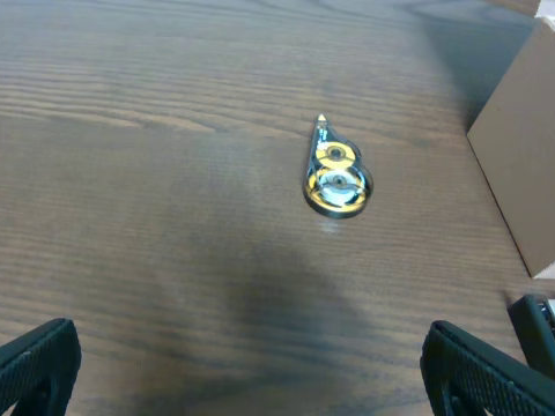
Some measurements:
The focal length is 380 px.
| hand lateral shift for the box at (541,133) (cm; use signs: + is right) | 17.9 |
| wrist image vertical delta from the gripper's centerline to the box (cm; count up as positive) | 1.4 |
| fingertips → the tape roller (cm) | 18.2 |
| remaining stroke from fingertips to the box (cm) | 15.3 |
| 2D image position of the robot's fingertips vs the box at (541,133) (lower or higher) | lower |
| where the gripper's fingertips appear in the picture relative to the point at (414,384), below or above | above |
